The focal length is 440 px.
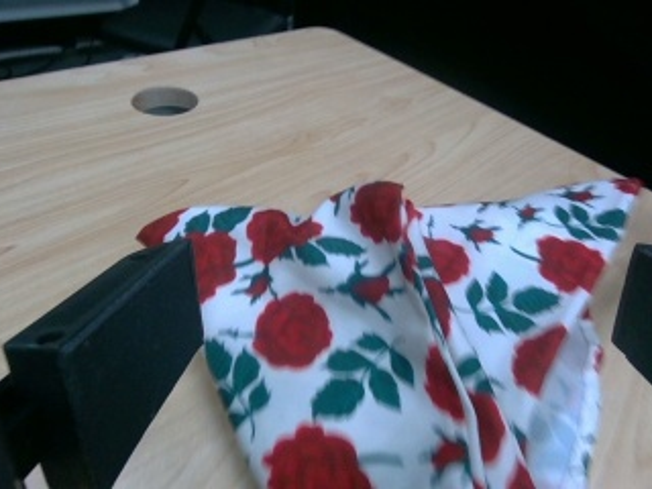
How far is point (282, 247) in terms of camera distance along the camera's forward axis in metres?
0.203

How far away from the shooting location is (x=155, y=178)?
0.964 ft

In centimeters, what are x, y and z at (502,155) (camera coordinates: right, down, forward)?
(14.7, -7.4, 35.7)

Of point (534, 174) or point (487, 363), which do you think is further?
point (534, 174)

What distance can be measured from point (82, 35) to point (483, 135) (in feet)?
6.503

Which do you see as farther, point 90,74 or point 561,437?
point 90,74

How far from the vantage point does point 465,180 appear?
12.81 inches

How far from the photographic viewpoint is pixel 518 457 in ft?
0.469

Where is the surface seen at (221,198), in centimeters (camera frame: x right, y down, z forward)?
(-6.5, -2.9, 28.5)

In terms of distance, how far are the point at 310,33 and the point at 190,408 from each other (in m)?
0.455

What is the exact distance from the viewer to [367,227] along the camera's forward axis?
0.193m

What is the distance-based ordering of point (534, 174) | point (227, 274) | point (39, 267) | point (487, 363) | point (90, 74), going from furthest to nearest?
point (90, 74)
point (534, 174)
point (39, 267)
point (227, 274)
point (487, 363)

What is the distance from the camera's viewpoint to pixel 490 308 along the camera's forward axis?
7.71 inches

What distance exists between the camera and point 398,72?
1.509ft

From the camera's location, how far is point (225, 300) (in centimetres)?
19.4

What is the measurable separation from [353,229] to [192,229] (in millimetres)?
76

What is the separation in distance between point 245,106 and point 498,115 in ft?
0.775

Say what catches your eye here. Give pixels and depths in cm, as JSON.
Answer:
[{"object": "cloth", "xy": [384, 329], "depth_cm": 17.9}]
